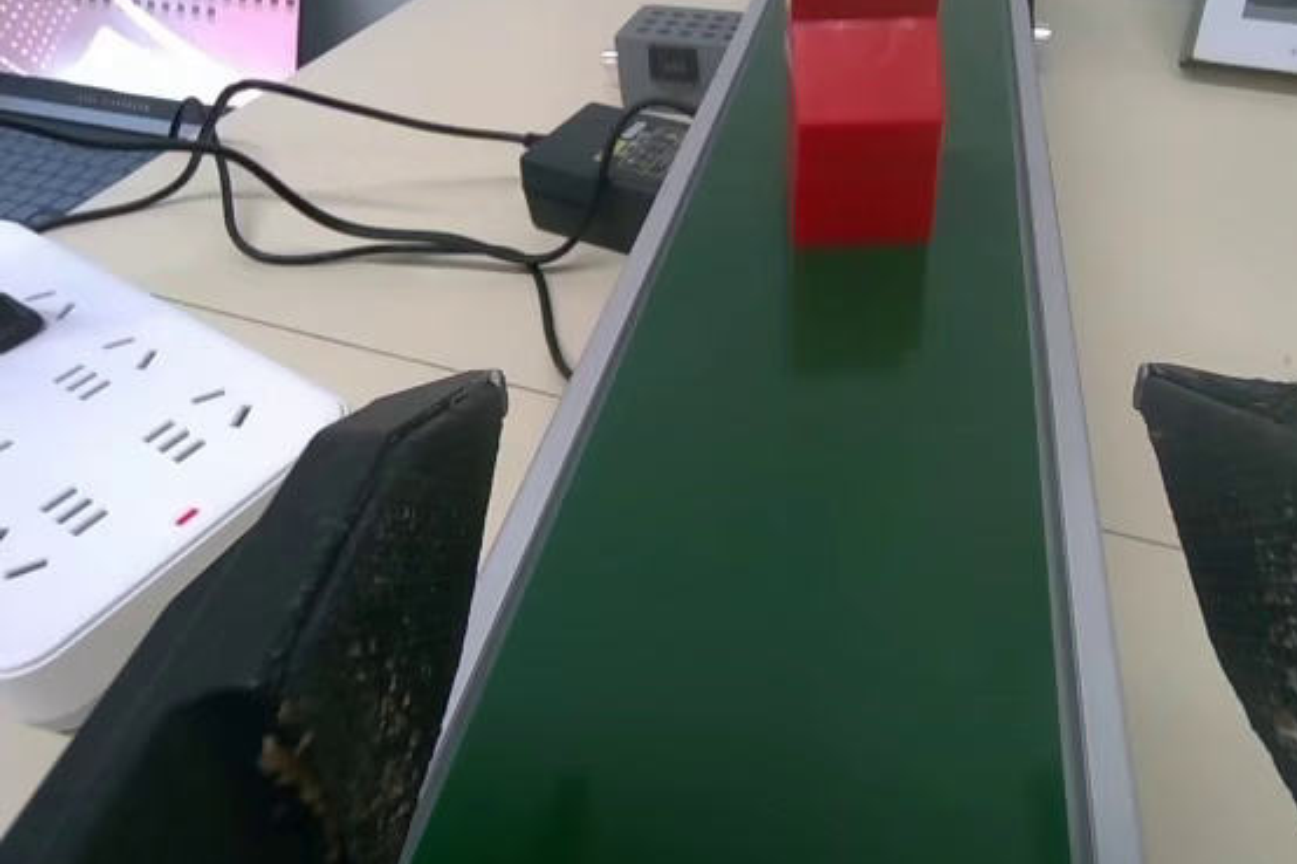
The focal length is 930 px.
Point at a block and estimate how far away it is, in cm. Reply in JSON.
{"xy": [867, 92], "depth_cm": 19.3}
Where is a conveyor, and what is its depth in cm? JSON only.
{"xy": [797, 546], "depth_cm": 15.0}
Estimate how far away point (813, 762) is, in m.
0.123
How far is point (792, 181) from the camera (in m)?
0.205
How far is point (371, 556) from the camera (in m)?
0.066
